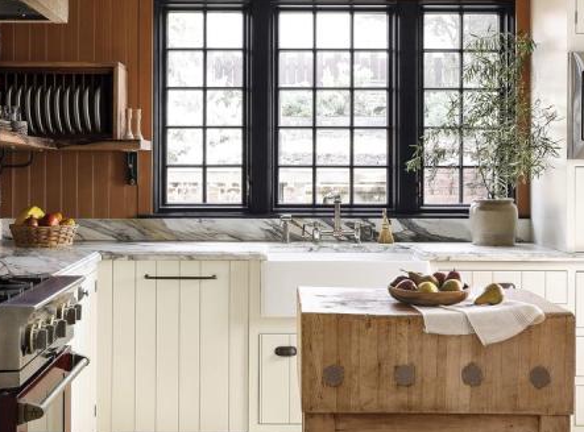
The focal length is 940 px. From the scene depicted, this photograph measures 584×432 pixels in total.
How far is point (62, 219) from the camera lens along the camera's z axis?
481 centimetres

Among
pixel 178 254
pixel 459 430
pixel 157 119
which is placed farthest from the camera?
pixel 157 119

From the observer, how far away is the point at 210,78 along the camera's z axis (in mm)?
5419

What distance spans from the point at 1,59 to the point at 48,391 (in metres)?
2.84

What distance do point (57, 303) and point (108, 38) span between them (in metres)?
2.57

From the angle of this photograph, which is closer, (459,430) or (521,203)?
(459,430)

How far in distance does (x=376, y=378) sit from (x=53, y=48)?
323cm

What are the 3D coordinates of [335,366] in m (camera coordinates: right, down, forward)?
(0.13, 0.46, 2.92)

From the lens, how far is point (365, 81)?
5.49m

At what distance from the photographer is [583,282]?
4.73m

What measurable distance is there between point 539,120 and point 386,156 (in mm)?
889

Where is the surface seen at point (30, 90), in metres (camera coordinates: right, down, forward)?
(-1.44, -0.69, 5.11)

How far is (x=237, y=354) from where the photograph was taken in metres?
4.65

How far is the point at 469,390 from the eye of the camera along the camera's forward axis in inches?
115

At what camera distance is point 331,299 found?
3.16m

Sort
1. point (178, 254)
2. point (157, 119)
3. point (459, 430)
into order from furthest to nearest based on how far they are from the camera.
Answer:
point (157, 119), point (178, 254), point (459, 430)

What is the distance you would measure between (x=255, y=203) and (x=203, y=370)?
1181mm

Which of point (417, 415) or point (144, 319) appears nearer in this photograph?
point (417, 415)

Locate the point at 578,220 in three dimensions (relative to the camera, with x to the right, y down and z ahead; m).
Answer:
(1.45, 0.02, 4.84)

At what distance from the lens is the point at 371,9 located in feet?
17.8

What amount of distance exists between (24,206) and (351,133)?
1.93 metres

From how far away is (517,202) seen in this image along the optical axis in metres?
5.52
